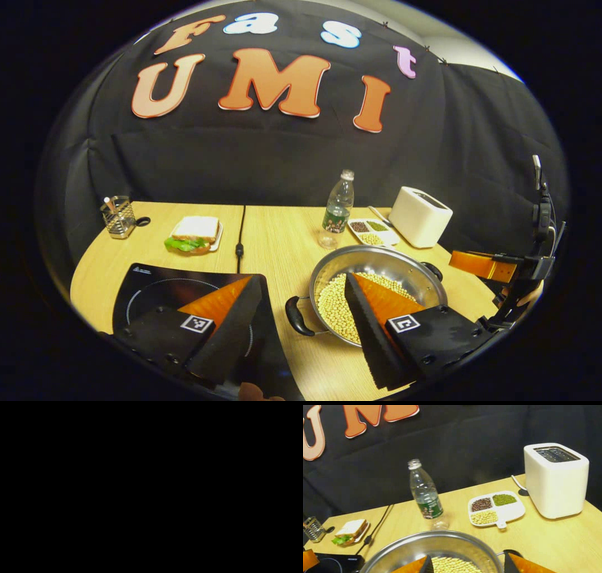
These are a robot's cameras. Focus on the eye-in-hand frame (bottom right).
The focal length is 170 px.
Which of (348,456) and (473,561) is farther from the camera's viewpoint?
(348,456)

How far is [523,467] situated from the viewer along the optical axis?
0.686 meters

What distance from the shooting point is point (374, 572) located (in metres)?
0.261

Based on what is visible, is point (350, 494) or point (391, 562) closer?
point (391, 562)

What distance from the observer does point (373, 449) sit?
627 millimetres

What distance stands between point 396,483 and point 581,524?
69.6cm

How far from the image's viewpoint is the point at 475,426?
0.609 m

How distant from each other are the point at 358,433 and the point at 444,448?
1.270 feet

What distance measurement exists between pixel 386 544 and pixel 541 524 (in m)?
0.413

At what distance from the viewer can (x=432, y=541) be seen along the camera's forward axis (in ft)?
1.036

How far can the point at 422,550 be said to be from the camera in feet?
1.053

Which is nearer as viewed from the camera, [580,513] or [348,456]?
[580,513]

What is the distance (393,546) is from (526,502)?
36.6 centimetres

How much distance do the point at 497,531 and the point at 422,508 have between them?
187 mm

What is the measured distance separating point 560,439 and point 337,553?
3.377ft

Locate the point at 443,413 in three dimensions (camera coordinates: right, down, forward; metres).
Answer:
(-0.040, -0.335, 0.583)

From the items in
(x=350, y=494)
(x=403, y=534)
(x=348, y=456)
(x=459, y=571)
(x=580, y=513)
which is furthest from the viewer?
(x=350, y=494)

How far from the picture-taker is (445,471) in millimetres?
692

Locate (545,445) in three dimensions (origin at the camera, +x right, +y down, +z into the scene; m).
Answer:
(0.271, -0.144, 0.413)

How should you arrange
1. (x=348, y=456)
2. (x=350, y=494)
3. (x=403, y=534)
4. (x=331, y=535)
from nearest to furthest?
(x=403, y=534) → (x=331, y=535) → (x=348, y=456) → (x=350, y=494)

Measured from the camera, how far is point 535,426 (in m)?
0.599

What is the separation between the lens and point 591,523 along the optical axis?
272 millimetres

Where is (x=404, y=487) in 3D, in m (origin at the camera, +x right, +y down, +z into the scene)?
(-0.214, -0.007, 0.715)
